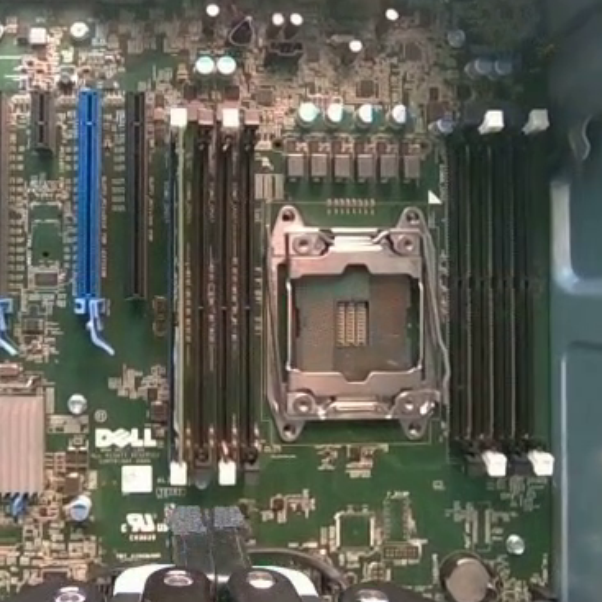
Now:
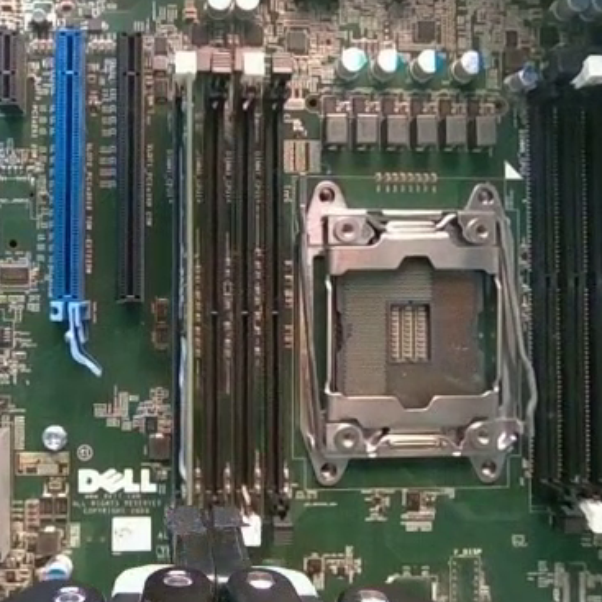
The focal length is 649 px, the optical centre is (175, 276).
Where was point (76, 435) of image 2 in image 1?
[94, 402]
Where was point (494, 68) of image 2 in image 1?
[420, 116]
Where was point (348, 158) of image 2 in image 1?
[305, 188]
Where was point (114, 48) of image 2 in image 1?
[123, 102]
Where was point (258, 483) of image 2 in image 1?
[234, 439]
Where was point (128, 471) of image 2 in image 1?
[134, 430]
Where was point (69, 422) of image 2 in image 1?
[89, 392]
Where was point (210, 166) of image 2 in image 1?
[198, 194]
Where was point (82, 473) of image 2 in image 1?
[99, 431]
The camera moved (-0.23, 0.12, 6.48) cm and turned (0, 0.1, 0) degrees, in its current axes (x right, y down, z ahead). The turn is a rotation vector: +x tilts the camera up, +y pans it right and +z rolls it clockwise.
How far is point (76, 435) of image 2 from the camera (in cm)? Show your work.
Same point in image 1: (94, 402)
Lens distortion: small
Corrected for the turn = (94, 402) rotated by (0, -0.1, 0) degrees = (93, 402)
Disparity in y = 402 - 435 = -33 px
Pixels from centre = 402 - 276 = 126 px
Depth = (focal length × move down - pixels from centre × move ahead) / disparity = (649 × 0.12 - 126 × 6.48) / (-33) = (77.88 - 816.48) / (-33) = -738.6 / (-33) = 22.4 cm
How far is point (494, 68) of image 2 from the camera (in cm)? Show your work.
Same point in image 1: (420, 116)
Lens distortion: small
Corrected for the turn = (420, 116) rotated by (0, -0.1, 0) degrees = (419, 116)
Disparity in x = 419 - 494 = -75 px
Pixels from centre = 419 - 175 = 244 px
Depth = (focal length × move right - pixels from centre × move ahead) / disparity = (649 × (-0.23) - 244 × 6.48) / (-75) = (-149.27 - 1581.12) / (-75) = -1730.39 / (-75) = 23.1 cm
